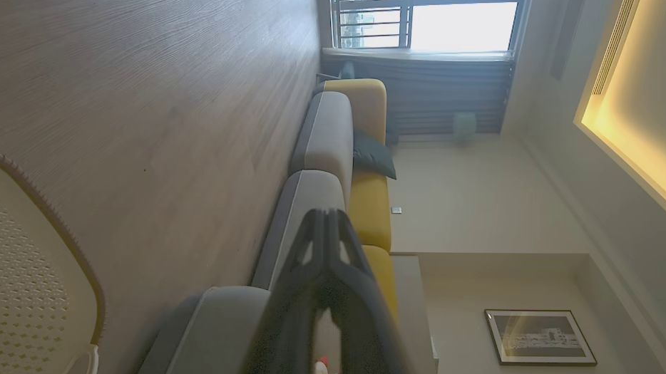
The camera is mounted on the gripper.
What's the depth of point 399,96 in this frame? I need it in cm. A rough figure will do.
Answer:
Around 389 centimetres
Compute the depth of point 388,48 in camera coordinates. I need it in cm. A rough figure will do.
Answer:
Around 387 centimetres
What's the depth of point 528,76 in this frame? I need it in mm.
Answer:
Around 3713 millimetres
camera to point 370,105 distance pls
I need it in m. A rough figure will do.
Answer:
Around 3.05 metres
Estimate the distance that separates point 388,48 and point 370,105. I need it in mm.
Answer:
Around 1220 millimetres
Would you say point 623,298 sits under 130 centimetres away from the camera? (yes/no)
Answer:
No
